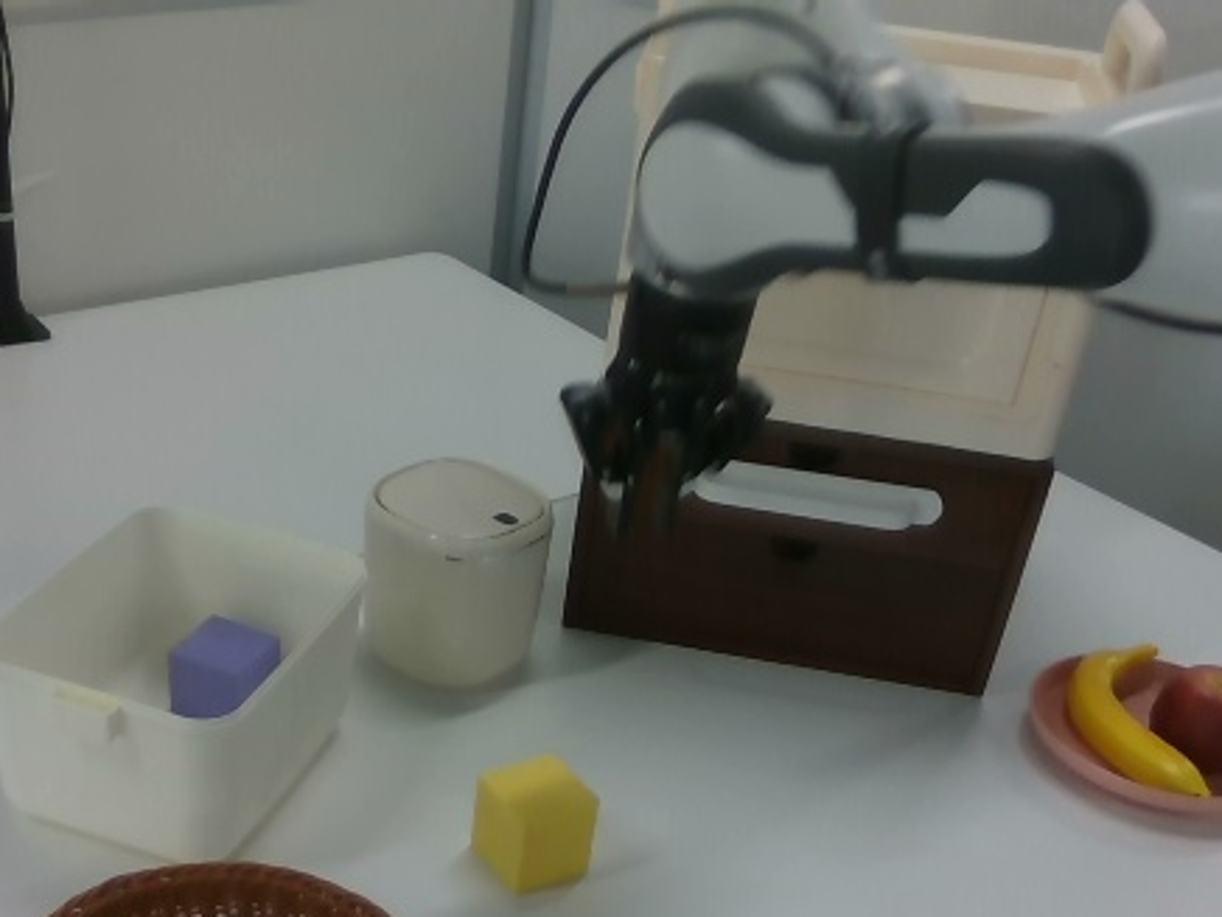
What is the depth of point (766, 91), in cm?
77.5
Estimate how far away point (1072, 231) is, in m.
0.67
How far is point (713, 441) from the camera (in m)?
1.07
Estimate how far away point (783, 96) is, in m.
0.77
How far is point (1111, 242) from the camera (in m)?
0.67
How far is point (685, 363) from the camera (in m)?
0.97
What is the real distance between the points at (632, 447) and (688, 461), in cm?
4.3
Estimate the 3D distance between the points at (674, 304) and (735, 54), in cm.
14.3
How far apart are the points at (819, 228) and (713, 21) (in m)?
0.17
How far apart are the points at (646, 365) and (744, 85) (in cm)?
23.8
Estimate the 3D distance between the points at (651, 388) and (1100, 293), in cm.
34.9
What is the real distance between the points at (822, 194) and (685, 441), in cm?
30.9
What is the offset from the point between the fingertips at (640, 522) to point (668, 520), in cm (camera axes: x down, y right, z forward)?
-0.1, 1.7, -0.5
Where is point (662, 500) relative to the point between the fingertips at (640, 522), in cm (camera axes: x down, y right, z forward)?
-1.4, 1.4, 0.0
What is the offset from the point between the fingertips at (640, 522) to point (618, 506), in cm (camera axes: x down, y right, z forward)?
-0.8, -1.6, -2.3
